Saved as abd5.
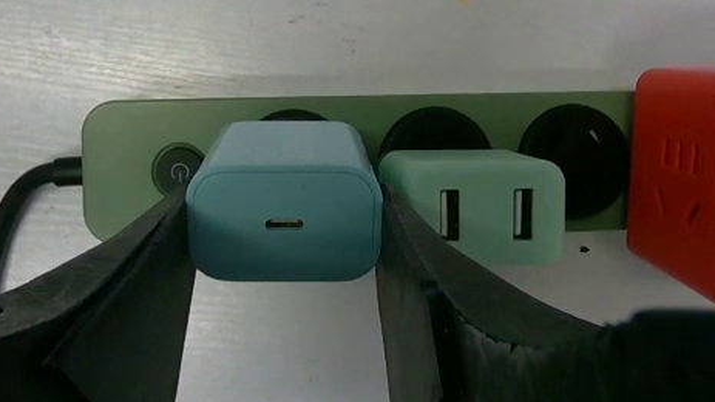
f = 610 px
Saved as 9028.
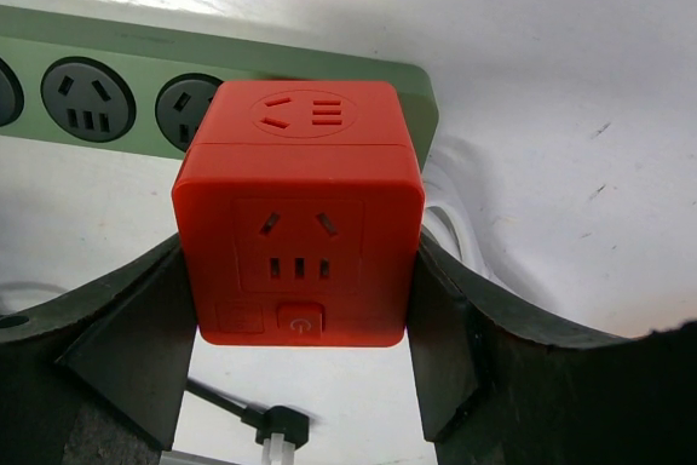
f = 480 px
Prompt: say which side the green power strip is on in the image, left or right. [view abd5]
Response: Left.

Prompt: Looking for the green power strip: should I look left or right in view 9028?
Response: Left.

